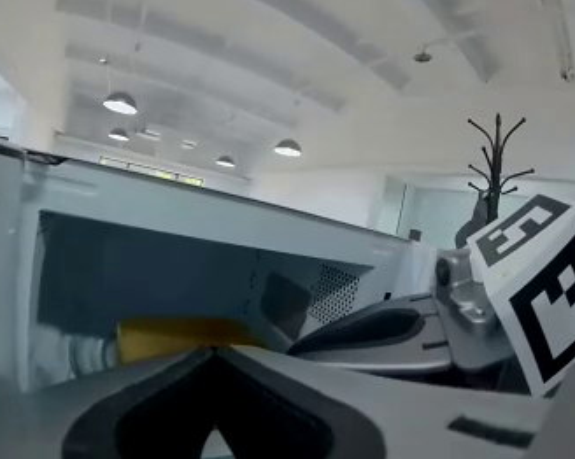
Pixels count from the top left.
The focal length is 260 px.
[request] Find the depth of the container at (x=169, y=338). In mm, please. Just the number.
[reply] 284
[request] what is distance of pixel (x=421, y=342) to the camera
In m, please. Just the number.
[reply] 0.148
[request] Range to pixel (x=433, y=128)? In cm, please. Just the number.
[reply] 438.7
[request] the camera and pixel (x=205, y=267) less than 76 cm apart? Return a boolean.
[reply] True
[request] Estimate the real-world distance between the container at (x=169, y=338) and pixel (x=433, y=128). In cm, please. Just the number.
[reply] 524.7
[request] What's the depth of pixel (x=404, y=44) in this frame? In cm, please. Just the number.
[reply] 331.7
